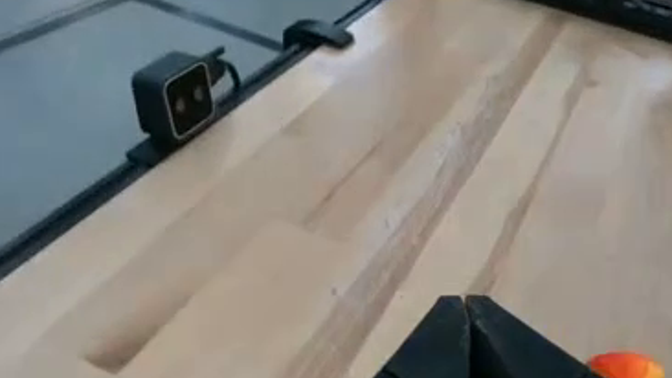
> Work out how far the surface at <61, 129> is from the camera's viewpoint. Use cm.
It's 190.8 centimetres away.
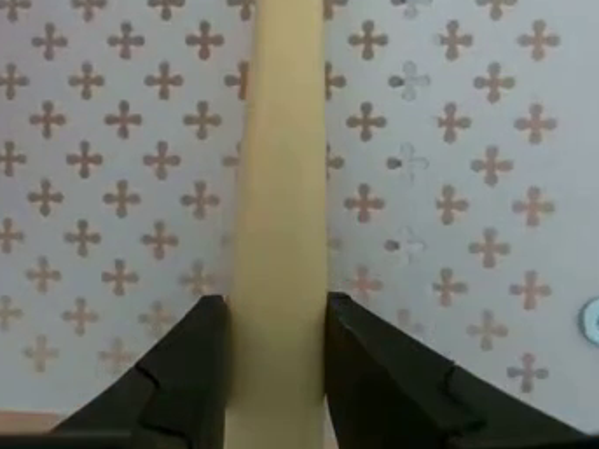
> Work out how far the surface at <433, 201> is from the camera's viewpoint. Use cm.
It's 11.5 centimetres away.
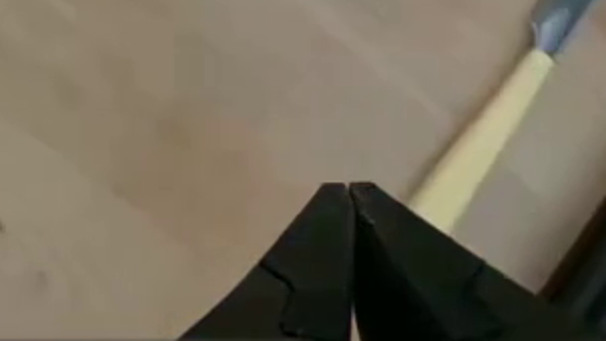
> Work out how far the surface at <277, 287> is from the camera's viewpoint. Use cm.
It's 7.0 centimetres away.
